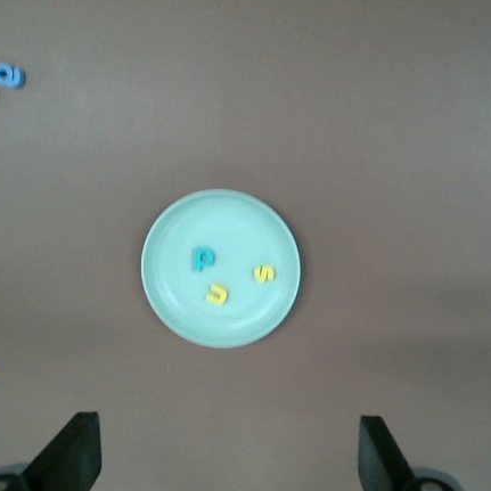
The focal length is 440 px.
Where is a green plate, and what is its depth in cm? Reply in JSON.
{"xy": [220, 237], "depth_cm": 56.0}
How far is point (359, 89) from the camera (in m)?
0.52
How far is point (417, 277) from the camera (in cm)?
56.1
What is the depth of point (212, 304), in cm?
57.8
